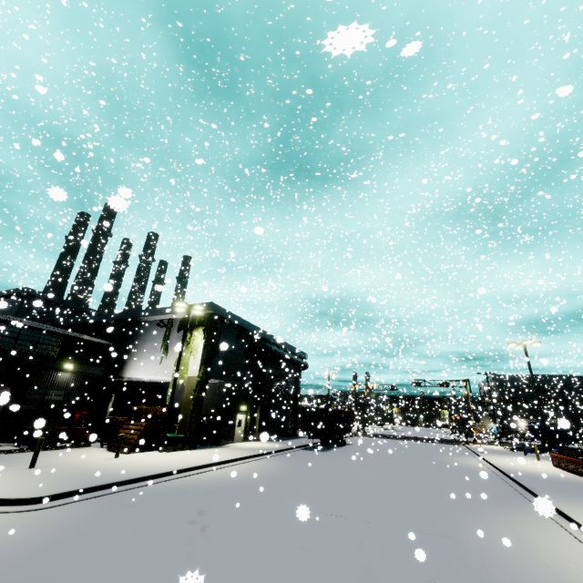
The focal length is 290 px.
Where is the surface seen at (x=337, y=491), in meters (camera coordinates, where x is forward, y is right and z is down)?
(12.75, 2.01, 8.75)

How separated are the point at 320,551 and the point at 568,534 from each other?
8.46 metres

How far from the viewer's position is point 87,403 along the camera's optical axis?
23.6 meters

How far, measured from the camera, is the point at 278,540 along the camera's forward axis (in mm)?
7527

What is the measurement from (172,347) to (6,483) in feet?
47.7

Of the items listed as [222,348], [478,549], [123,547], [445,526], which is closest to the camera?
[222,348]

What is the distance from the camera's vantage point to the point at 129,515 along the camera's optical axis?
28.4ft

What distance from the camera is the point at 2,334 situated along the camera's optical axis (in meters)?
19.3

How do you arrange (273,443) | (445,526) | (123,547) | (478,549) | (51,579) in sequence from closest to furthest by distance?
(51,579) < (123,547) < (478,549) < (445,526) < (273,443)

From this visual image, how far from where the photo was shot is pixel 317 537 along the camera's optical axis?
784 cm

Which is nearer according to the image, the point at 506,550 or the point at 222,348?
the point at 222,348

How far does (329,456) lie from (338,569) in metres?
18.3

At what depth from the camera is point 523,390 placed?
73.9 metres

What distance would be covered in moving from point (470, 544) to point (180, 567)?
7583 mm

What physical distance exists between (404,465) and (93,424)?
24.8 m

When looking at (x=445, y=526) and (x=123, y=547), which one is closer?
(x=123, y=547)

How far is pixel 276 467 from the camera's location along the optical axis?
681 inches

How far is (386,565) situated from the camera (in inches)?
260

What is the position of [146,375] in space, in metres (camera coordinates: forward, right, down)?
(24.53, -12.23, 7.09)

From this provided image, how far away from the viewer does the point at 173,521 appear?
27.5 ft

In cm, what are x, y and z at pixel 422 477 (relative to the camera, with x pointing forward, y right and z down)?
(1686, 756, 1077)

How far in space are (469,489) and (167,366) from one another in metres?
21.7

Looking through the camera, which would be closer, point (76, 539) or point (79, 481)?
point (76, 539)
